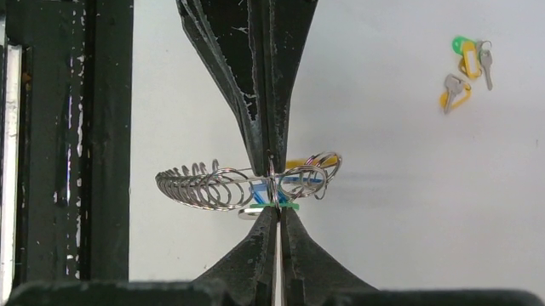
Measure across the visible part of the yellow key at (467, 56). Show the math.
True size ≈ 4.9 cm
Endpoints: (464, 42), (473, 79)
Apparent size = √((473 − 464)² + (79 − 42)²) = 38 px
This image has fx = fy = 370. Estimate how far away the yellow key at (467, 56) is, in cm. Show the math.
Distance = focal length × true size ÷ apparent size = 370 × 4.9 ÷ 38 = 47.7 cm
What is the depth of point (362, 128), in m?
0.42
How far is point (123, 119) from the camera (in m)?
0.34
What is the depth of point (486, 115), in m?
0.48
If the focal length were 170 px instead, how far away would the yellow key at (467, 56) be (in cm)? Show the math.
Distance = focal length × true size ÷ apparent size = 170 × 4.9 ÷ 38 = 21.9 cm
